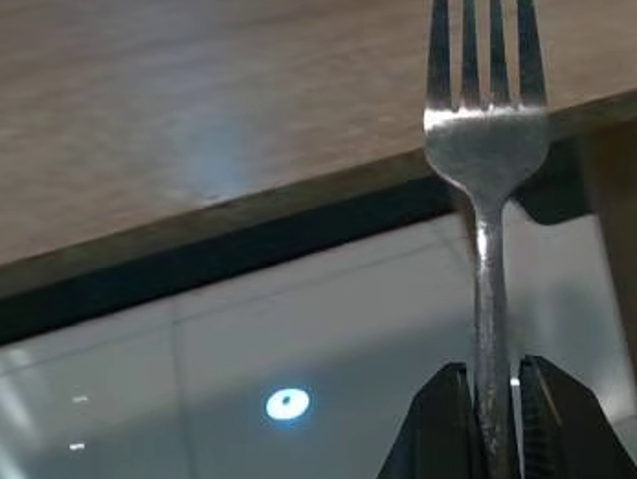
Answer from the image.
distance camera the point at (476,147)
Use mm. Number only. 127
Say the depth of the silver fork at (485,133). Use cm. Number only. 12.8
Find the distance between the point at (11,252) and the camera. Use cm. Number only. 30.8
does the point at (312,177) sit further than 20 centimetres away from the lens yes
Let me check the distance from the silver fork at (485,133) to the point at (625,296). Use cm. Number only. 40.4
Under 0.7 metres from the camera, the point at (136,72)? yes
